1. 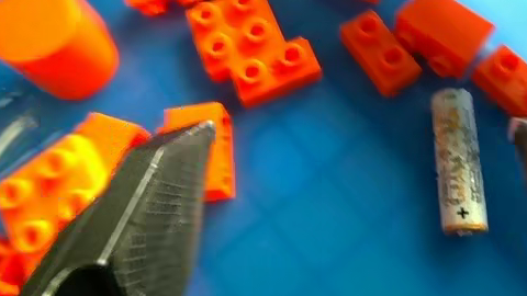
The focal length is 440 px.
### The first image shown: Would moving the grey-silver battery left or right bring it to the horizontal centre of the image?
left

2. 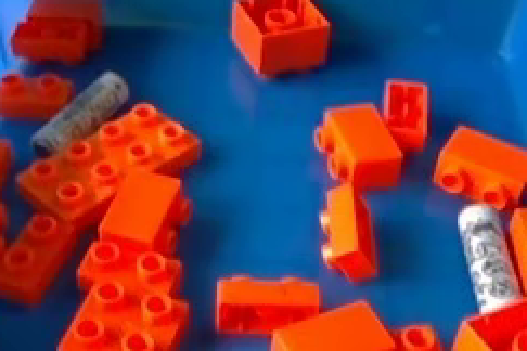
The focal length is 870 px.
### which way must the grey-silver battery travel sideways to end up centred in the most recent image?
right

